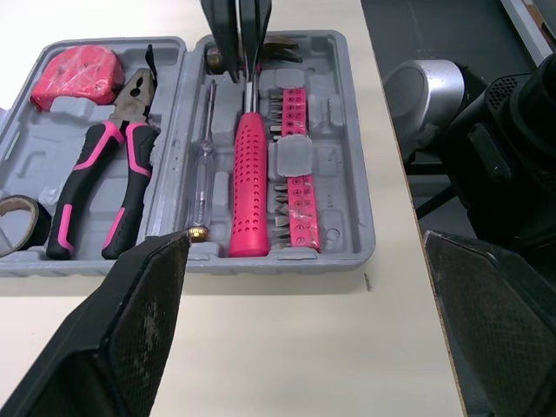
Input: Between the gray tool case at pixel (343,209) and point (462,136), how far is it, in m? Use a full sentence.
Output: The gray tool case at pixel (343,209) lies at a distance from point (462,136) of about 0.159 m.
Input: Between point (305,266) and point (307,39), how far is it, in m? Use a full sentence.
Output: Point (305,266) lies at a distance from point (307,39) of about 0.186 m.
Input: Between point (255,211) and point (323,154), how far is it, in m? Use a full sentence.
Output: Point (255,211) lies at a distance from point (323,154) of about 0.068 m.
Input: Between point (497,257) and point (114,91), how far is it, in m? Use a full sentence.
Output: Point (497,257) lies at a distance from point (114,91) of about 0.270 m.
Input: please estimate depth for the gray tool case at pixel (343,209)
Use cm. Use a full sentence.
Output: The distance from the camera to the gray tool case at pixel (343,209) is 20.7 cm.
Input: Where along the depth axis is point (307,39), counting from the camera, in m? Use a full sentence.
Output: The camera is separated from point (307,39) by 0.267 m.
